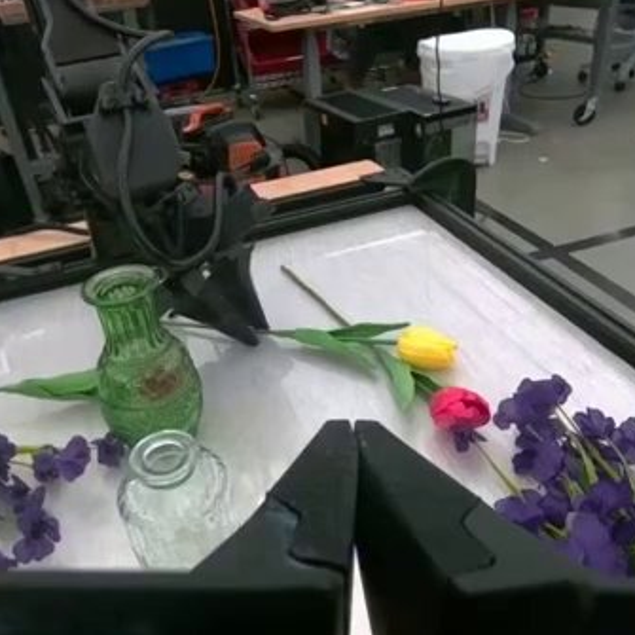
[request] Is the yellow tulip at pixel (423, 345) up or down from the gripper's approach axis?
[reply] down
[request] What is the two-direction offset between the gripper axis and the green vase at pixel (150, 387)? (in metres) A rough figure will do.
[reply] left by 0.11m, down by 0.12m
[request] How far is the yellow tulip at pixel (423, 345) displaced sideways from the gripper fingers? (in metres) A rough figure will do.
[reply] right by 0.09m
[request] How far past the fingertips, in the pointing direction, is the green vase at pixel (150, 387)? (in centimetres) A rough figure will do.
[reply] 28cm
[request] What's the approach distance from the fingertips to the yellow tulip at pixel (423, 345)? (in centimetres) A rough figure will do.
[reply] 36cm
